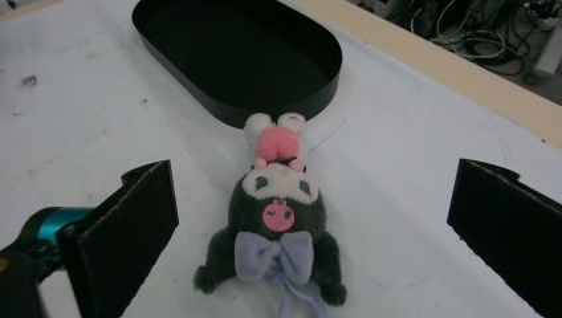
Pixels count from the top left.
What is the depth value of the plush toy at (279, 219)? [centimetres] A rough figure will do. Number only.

17

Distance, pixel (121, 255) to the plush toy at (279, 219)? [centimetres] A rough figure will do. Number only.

11

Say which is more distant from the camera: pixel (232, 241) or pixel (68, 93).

pixel (68, 93)

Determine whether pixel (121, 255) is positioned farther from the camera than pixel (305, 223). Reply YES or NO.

NO

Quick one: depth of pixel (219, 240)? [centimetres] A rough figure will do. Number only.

18

